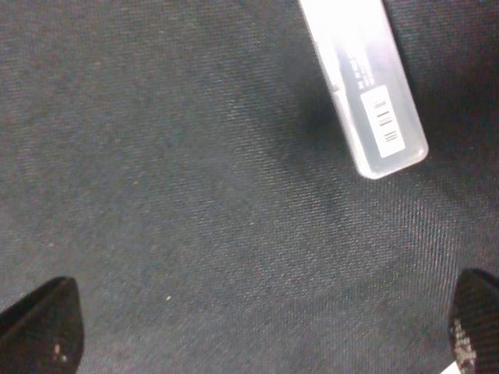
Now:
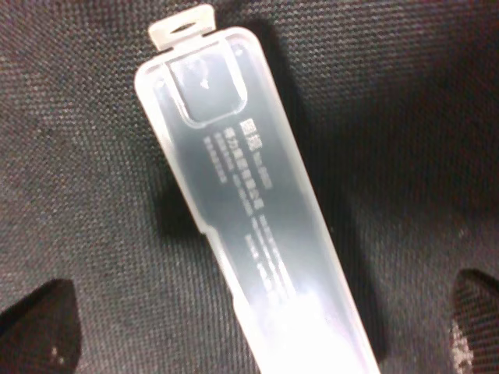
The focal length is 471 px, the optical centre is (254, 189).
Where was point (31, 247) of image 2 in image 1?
[212, 65]
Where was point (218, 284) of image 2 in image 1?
[321, 93]
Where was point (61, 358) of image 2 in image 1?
on the gripper
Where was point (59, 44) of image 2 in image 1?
out of view
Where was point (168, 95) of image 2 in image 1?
out of view
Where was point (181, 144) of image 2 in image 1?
out of view
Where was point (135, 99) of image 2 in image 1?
out of view
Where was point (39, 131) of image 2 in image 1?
out of view
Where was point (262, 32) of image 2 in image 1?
out of view
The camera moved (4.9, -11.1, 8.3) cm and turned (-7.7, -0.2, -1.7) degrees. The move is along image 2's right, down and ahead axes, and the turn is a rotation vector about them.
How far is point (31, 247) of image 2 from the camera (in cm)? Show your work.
Match in image 1: (212, 65)
Lens distortion: small
Corrected for the turn = (212, 65) rotated by (7.7, 0.2, 1.7) degrees = (217, -7)
Parallax in y = -7 - 247 = -254 px
Pixels from centre = -7 - 189 = -196 px
Depth = (focal length * move down - pixels from centre * move ahead) / parallax = (471 * (-11.1) - (-196) * 8.3) / (-254) = (-5228.1 - (-1626.8)) / (-254) = -3601.3 / (-254) = 14.2 cm
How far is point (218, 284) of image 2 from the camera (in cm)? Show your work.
Match in image 1: (321, 93)
Lens distortion: small
Corrected for the turn = (321, 93) rotated by (7.7, 0.2, 1.7) degrees = (329, 27)
Parallax in y = 27 - 284 = -257 px
Pixels from centre = 27 - 189 = -162 px
Depth = (focal length * move down - pixels from centre * move ahead) / parallax = (471 * (-11.1) - (-162) * 8.3) / (-257) = (-5228.1 - (-1344.6)) / (-257) = -3883.5 / (-257) = 15.1 cm
